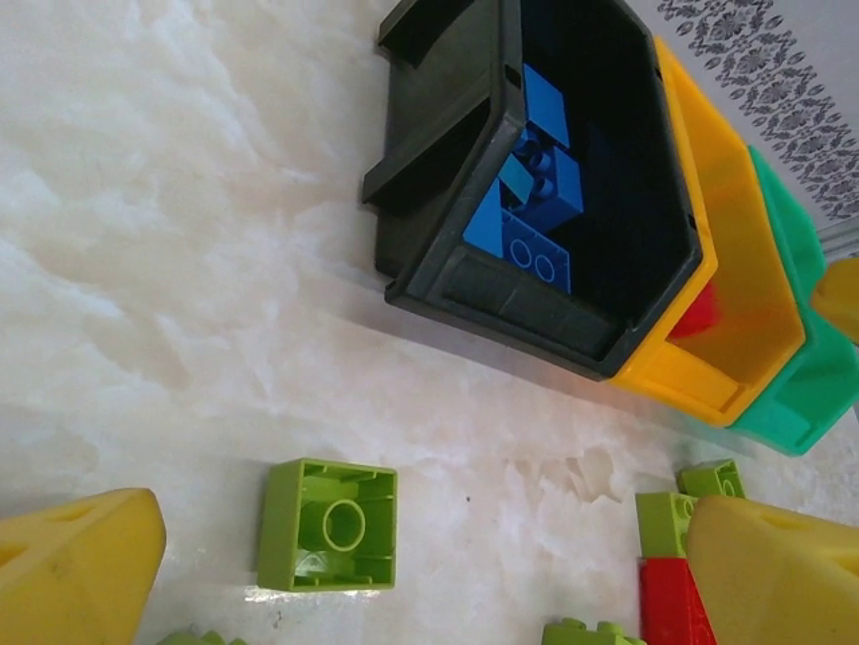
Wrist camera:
From the camera's view, compared with the green lego at 329,513, is the black bin at 458,117 right or left?

right

The green brick at 717,477 doesn't move. Which way, right or left, does the black bin at 458,117 need to travel in the image to reach it?

right

Is it true that advancing the gripper 3 centimetres would make its fingertips overshoot the green lego at 329,513?

nope

Image-space vertical direction of the black bin at 458,117 relative to the green lego at 329,513: up or down?

up

Using the green brick at 717,477 as the origin, is the black bin at 458,117 up or down along the image's vertical axis?

up

The green brick at 717,477 stays put while the black bin at 458,117 is moved to it. Is that move closer to the camera or farther from the camera?

farther

